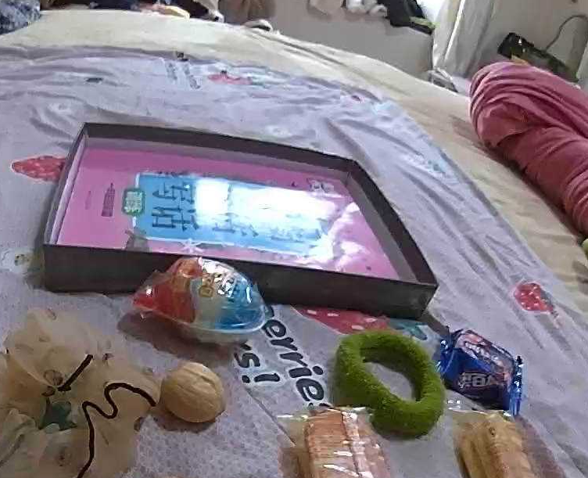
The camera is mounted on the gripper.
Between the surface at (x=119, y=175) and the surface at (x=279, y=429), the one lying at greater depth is the surface at (x=119, y=175).
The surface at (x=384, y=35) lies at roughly 286.0 cm from the camera.
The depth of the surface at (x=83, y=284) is 30.2 cm.
